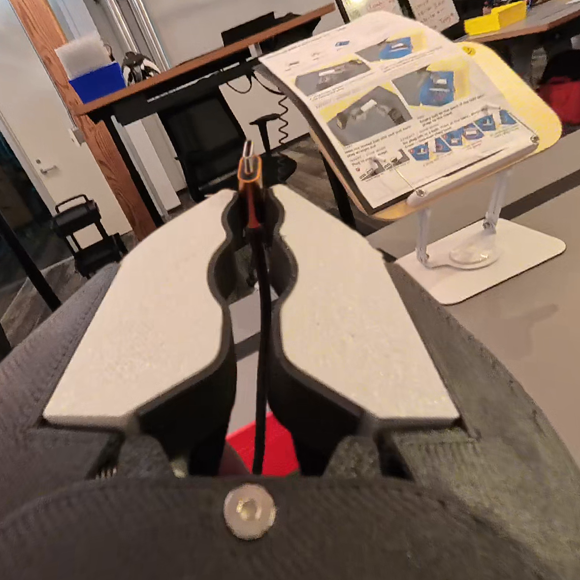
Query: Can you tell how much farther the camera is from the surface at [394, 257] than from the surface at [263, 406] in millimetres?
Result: Around 600 millimetres.
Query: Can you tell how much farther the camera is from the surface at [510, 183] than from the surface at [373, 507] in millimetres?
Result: Around 833 millimetres.
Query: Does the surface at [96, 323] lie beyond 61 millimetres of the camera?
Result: Yes.
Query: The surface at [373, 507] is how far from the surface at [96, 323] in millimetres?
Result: Around 56 millimetres.
